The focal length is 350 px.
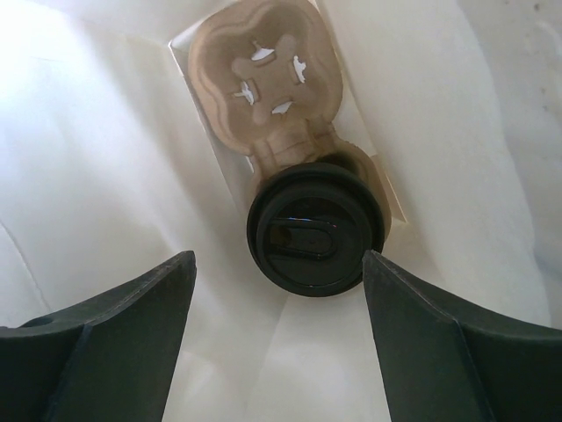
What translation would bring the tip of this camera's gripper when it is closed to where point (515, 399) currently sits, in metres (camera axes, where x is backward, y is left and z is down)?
(0.092, -0.040, 0.012)

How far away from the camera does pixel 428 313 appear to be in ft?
0.27

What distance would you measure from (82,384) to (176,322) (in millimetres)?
58

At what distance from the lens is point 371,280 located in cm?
13.5

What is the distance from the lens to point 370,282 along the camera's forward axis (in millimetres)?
137

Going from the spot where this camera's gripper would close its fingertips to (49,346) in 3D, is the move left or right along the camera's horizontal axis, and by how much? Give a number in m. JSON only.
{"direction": "left", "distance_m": 0.038}

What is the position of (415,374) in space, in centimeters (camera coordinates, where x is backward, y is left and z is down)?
(-9.1, -3.6, 4.3)

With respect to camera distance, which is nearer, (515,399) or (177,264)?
(515,399)

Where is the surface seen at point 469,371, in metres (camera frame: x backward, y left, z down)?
(-0.065, -0.036, 0.030)

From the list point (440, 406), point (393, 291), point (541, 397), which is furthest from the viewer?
point (393, 291)

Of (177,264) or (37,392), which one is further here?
(177,264)

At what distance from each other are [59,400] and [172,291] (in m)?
0.06

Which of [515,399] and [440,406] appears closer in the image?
[515,399]

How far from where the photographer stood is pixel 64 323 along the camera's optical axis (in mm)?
73

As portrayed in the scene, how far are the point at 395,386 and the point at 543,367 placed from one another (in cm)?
6.6

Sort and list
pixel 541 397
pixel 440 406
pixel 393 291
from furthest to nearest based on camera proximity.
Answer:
pixel 393 291, pixel 440 406, pixel 541 397

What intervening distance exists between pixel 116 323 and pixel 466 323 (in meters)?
0.08

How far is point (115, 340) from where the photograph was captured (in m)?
0.08

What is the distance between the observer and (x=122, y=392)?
83mm

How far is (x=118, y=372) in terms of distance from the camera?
81 millimetres

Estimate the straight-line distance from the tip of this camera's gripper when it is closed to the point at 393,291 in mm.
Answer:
55

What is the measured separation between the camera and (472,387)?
2.53 inches

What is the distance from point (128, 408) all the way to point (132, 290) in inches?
1.18

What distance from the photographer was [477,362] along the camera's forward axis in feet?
0.20

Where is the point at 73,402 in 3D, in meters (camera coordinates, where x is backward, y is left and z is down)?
(-0.066, 0.040, 0.036)
